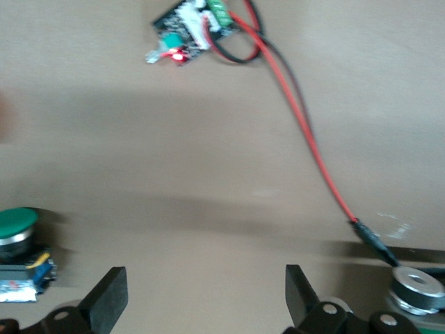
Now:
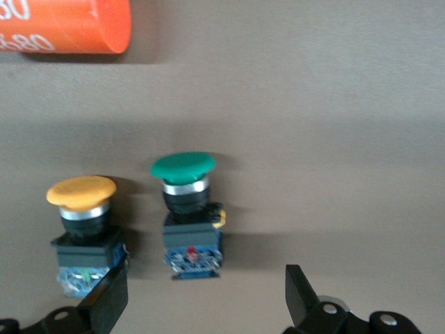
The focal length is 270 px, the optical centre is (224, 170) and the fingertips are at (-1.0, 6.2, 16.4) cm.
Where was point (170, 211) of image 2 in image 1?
out of view
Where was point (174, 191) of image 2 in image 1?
[2, 242]
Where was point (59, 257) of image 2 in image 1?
out of view
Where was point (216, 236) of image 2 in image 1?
[38, 271]
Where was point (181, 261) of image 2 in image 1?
[6, 290]
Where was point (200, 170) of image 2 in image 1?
[21, 227]
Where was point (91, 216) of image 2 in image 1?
out of view
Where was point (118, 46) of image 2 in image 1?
out of view
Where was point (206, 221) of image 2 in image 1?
[22, 263]
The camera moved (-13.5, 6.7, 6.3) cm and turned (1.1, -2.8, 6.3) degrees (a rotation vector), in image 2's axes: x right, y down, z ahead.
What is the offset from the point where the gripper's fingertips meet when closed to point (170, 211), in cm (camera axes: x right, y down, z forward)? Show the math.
Match in image 1: out of view, so can't triangulate
Depth ≈ 16.6 cm
Right of the camera = (x − centre x) × depth ÷ focal length = (170 − 224) × 16.6 ÷ 270 = -3.3 cm
Down from the camera = (y − centre y) × depth ÷ focal length = (211 − 170) × 16.6 ÷ 270 = 2.5 cm
Offset = (right, down, depth) − fingertips = (-3.3, 2.5, 16.6) − (-1.0, 6.2, 16.4) = (-2.3, -3.7, 0.2) cm
Between the fingers? no
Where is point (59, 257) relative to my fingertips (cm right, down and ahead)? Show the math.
Match in image 1: out of view, so can't triangulate
Depth ≈ 17.5 cm
Right of the camera = (x − centre x) × depth ÷ focal length = (59 − 224) × 17.5 ÷ 270 = -10.7 cm
Down from the camera = (y − centre y) × depth ÷ focal length = (257 − 170) × 17.5 ÷ 270 = 5.6 cm
Offset = (right, down, depth) − fingertips = (-10.7, 5.6, 17.5) − (-1.0, 6.2, 16.4) = (-9.7, -0.6, 1.1) cm
Between the fingers? no
